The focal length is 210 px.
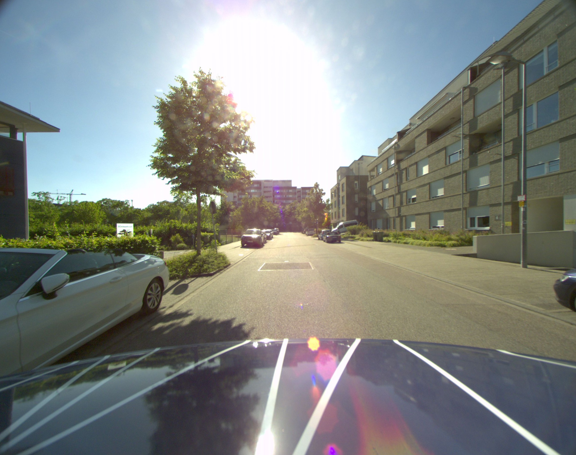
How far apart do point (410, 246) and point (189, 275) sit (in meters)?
16.9

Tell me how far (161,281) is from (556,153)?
65.1 ft

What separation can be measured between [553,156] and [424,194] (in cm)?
1104

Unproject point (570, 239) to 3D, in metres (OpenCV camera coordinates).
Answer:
(14.72, 0.62, 11.28)

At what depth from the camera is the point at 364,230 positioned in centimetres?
2914

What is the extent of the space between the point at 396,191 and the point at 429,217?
7.77 meters

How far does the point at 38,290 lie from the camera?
7.02 ft

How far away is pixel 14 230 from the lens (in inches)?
408

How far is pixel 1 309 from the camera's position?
6.24 ft

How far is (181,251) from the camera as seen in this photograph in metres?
16.2

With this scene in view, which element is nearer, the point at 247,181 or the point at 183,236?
the point at 247,181

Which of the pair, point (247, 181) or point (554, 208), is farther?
point (554, 208)

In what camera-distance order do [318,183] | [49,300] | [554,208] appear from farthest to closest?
[318,183], [554,208], [49,300]

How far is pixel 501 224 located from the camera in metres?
15.0

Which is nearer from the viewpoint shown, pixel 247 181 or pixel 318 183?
pixel 247 181

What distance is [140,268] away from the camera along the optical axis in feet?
13.1

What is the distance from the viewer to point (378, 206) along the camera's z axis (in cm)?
3513

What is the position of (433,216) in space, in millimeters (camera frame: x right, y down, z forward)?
(14911, -1151, 22174)

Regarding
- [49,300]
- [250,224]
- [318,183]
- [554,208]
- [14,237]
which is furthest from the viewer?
[250,224]

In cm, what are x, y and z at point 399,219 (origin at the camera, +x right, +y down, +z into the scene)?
(1473, -101, 2838)

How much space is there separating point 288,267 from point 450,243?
13449 millimetres

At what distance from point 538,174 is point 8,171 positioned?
30.5 m

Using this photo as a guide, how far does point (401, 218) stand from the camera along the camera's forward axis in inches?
1099
